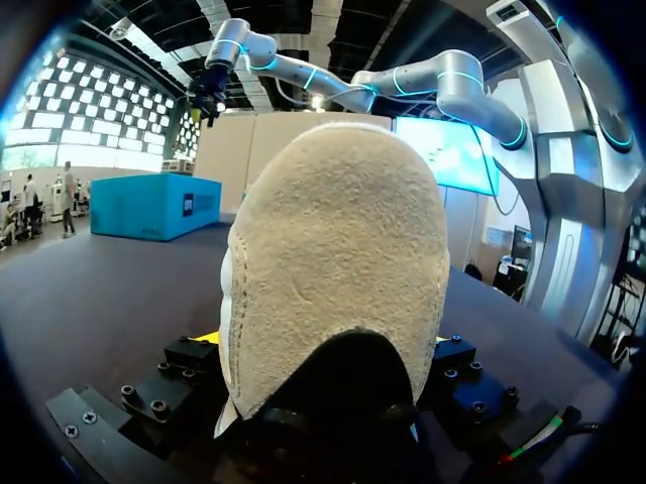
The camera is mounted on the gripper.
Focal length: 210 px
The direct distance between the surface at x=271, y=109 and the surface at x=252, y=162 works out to three hundred eighty-two centimetres.
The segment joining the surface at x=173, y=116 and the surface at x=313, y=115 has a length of five hundred twenty-nine centimetres.
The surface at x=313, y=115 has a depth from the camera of two hundred seven centimetres.
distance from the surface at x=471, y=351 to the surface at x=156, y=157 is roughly six hundred eighty centimetres
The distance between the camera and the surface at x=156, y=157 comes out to four hundred twenty-nine centimetres.
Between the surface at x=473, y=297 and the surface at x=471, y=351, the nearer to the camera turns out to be the surface at x=471, y=351.
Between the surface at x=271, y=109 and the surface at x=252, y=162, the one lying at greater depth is the surface at x=271, y=109.
